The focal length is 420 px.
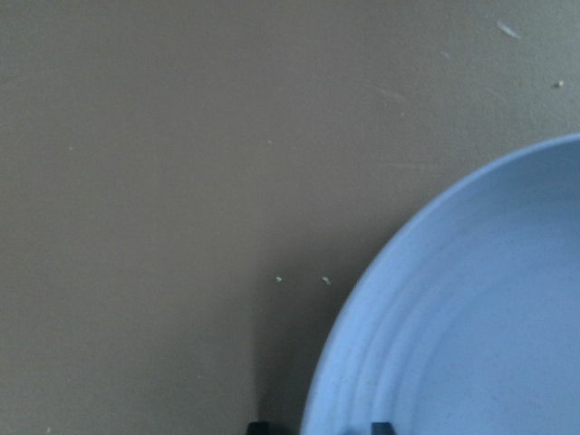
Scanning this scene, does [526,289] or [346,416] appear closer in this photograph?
[346,416]

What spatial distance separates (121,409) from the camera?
15.2cm

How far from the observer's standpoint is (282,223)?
0.160m

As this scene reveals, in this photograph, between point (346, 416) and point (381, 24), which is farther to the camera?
point (381, 24)

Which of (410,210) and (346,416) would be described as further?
(410,210)

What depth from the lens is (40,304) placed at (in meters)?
0.151

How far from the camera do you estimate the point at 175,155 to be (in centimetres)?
15.8

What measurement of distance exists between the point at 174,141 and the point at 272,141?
0.037 m

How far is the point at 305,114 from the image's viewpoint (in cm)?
16.3

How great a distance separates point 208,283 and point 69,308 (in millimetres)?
50

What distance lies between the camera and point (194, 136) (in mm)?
159

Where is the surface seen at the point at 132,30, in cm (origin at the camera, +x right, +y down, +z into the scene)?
(-5.9, -7.1, 15.9)

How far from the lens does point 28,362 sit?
0.491 ft

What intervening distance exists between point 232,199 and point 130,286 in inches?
1.92

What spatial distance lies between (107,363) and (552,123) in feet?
0.647

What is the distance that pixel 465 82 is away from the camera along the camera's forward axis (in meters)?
0.170

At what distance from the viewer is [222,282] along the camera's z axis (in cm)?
15.7

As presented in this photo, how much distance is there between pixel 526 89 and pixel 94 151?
0.172 metres

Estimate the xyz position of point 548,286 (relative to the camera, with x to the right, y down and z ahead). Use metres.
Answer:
(0.100, 0.026, 0.163)

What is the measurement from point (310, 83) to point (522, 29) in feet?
0.302

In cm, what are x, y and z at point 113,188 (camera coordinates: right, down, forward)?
(-6.5, -1.1, 15.5)
